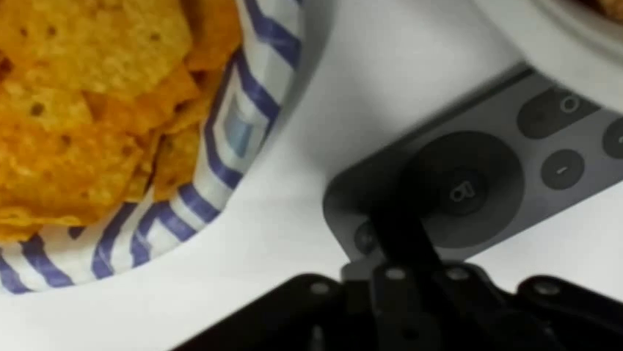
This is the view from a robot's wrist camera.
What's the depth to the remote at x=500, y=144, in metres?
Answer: 0.162
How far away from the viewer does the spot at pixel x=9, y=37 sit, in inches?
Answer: 5.5
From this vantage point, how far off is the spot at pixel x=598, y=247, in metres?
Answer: 0.182
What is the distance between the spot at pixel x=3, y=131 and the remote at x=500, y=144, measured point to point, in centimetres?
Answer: 14.0
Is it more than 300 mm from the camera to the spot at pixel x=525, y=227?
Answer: No
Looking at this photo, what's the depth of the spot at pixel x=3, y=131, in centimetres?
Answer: 14.1
